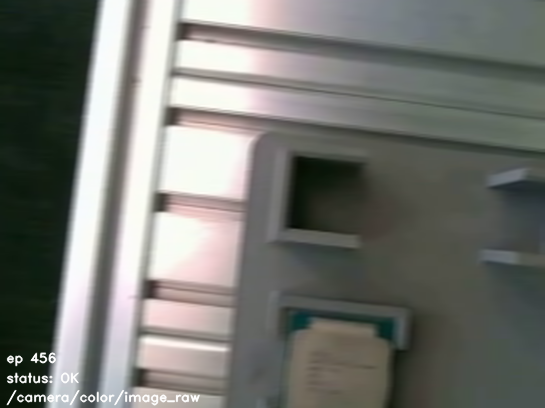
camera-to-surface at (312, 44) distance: 0.28 m.
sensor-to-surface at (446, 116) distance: 0.27 m.
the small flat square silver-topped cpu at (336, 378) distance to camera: 0.25 m.
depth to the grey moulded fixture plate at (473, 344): 0.26 m.
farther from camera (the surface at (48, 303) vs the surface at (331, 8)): The surface at (48, 303).
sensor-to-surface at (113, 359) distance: 0.27 m.
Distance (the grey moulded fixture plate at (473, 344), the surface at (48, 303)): 1.00 m.
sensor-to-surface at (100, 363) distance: 0.28 m.
